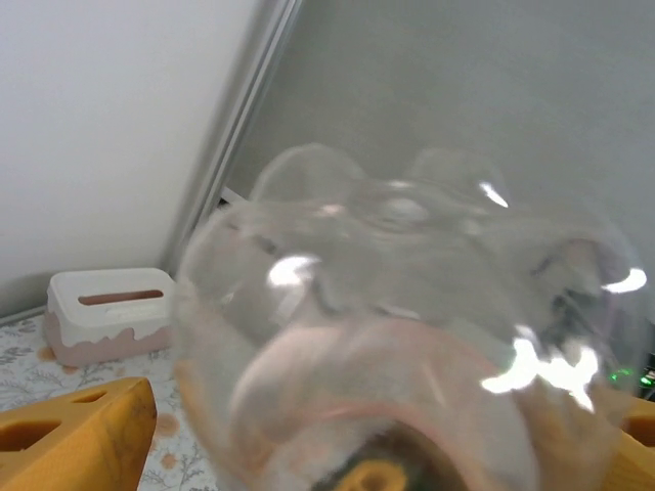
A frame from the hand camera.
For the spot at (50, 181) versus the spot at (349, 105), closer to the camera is the spot at (50, 181).
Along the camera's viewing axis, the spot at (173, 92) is 690 mm out.
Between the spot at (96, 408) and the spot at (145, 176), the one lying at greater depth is the spot at (145, 176).
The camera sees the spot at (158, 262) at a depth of 931 mm.
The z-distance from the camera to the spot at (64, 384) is 561 mm.
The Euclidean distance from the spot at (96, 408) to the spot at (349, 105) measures 749 mm.
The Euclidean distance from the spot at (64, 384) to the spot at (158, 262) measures 402 mm.
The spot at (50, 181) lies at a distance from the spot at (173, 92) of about 244 mm.
